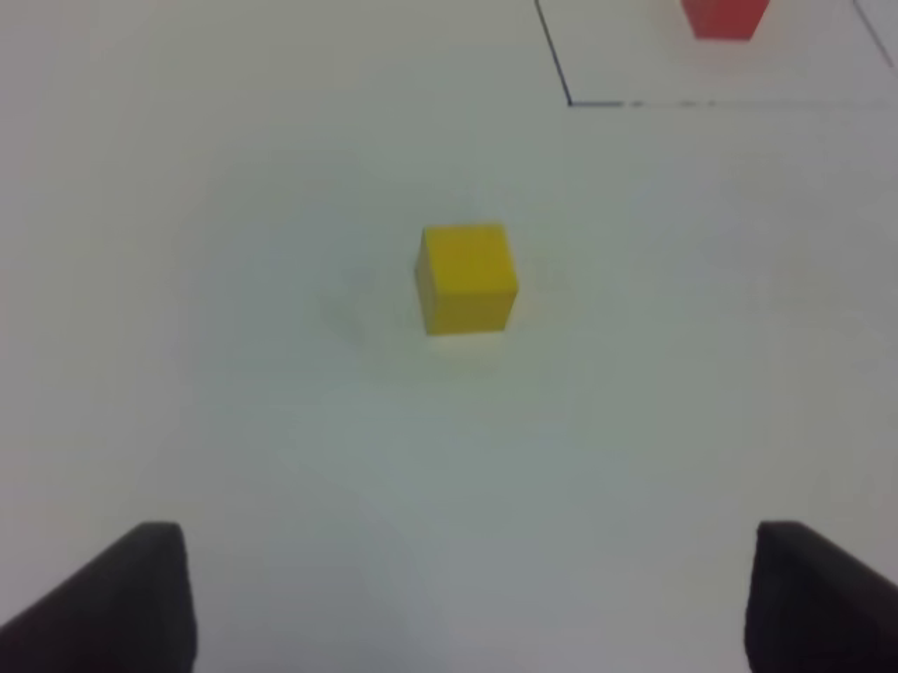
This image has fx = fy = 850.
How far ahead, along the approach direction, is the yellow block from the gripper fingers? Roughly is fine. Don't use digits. Twenty-six centimetres
